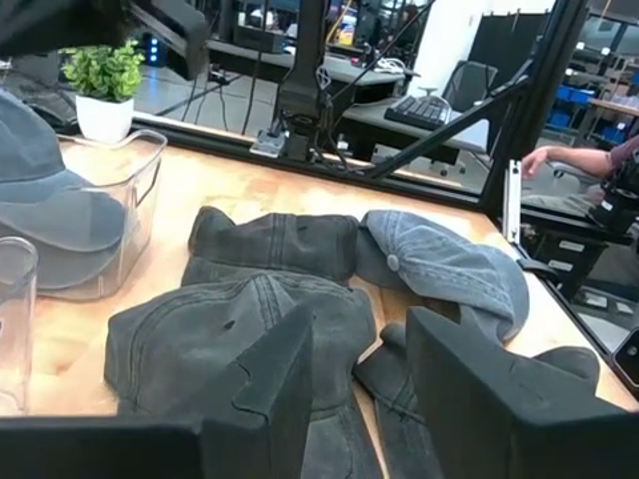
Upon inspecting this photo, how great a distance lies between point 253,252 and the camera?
40.1 cm

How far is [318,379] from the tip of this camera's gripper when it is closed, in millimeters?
171

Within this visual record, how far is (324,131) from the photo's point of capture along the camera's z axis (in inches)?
30.47

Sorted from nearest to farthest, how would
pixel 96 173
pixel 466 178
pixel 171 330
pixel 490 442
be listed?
pixel 490 442 → pixel 171 330 → pixel 96 173 → pixel 466 178

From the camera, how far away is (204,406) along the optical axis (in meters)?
0.060

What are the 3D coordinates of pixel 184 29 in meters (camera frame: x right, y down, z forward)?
(-0.084, -0.130, 0.266)

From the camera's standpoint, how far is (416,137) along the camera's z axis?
40.96 inches

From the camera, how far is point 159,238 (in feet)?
1.551

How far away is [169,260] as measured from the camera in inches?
17.28

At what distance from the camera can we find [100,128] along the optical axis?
67.9 cm

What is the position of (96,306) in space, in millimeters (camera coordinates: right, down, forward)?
(-186, 56, 355)

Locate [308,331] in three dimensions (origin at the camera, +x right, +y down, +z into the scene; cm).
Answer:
(-0.2, 2.0, 9.3)

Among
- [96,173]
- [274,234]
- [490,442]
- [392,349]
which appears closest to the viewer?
[490,442]

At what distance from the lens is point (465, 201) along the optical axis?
2.622ft

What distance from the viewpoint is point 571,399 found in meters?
0.060

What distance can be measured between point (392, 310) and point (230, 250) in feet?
0.562

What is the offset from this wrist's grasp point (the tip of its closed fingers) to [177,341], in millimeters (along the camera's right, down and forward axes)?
(-90, 38, 135)

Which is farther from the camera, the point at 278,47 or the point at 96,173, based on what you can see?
the point at 278,47

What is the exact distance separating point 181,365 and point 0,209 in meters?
0.176

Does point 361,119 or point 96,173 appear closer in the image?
point 96,173

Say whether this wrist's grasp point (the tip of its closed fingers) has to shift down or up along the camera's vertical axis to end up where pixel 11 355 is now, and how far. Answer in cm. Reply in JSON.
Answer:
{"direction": "down", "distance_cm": 6.0}

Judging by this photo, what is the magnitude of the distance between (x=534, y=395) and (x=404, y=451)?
0.239 meters

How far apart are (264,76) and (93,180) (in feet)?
2.178

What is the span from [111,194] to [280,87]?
0.452 m

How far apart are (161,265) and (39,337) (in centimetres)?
13.3

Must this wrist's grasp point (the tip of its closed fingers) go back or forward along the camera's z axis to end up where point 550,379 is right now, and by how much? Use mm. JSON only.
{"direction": "back", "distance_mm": 43}

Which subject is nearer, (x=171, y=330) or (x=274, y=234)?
(x=171, y=330)
